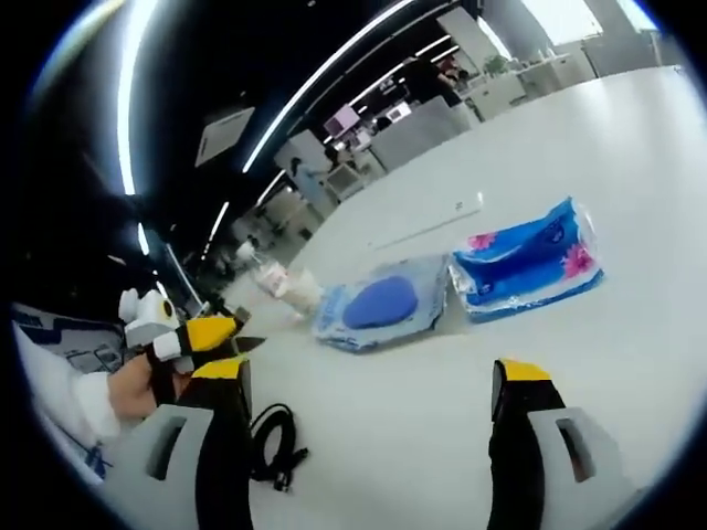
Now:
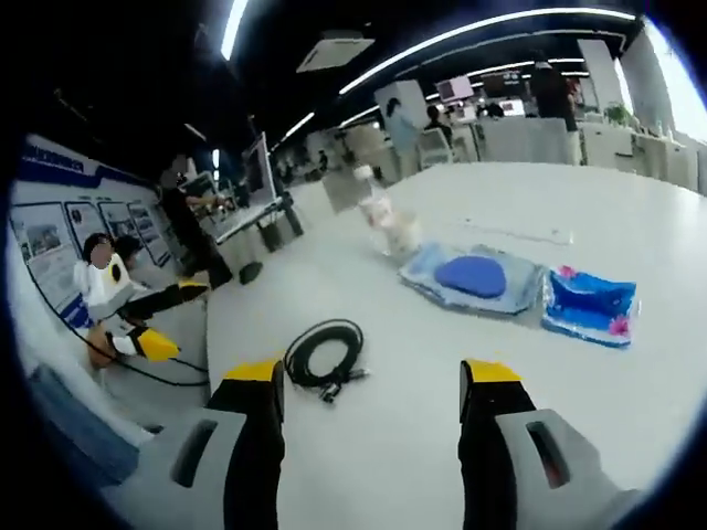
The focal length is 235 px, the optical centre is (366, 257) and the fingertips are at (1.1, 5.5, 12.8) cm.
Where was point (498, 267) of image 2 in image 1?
[404, 280]
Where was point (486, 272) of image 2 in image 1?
[393, 292]
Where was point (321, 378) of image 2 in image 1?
[270, 470]
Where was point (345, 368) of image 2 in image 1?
[286, 453]
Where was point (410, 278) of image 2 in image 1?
[322, 336]
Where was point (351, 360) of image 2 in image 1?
[290, 443]
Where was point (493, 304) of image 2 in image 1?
[406, 326]
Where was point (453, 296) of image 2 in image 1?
[365, 336]
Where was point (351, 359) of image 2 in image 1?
[290, 442]
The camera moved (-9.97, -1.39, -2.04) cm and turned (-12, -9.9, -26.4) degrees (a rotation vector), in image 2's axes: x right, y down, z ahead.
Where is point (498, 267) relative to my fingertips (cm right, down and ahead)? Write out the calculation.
Match in image 1: (404, 280)
Lens distortion: too large to triangulate
Estimated depth ≈ 29.4 cm
Right of the camera ≈ 18.7 cm
Down from the camera ≈ 1.4 cm
Offset = (right, down, depth) - fingertips = (18.7, 1.4, 29.4) - (1.1, 5.5, 12.8) = (17.6, -4.1, 16.6) cm
Between the fingers? no
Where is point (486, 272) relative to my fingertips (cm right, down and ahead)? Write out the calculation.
Match in image 1: (393, 292)
Lens distortion: too large to triangulate
Estimated depth ≈ 29.9 cm
Right of the camera ≈ 16.9 cm
Down from the camera ≈ 2.0 cm
Offset = (right, down, depth) - fingertips = (16.9, 2.0, 29.9) - (1.1, 5.5, 12.8) = (15.8, -3.5, 17.1) cm
Between the fingers? no
